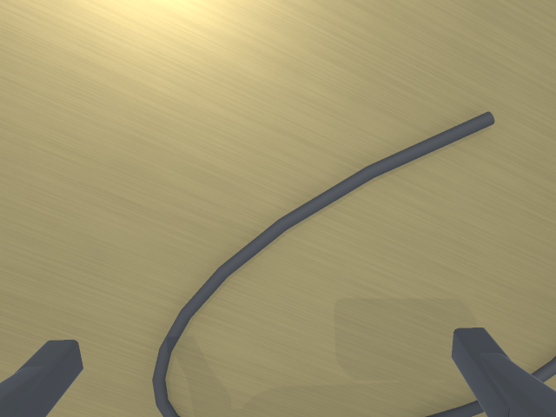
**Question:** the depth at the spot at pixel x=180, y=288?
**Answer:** 18.2 cm.

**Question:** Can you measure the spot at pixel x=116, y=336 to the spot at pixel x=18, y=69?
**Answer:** 12.0 cm.

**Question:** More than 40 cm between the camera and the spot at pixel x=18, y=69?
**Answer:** No.

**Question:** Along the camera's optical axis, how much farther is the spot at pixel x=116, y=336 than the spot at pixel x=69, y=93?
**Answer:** 2.6 cm.

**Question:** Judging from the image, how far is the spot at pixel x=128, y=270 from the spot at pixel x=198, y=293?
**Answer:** 3.3 cm.

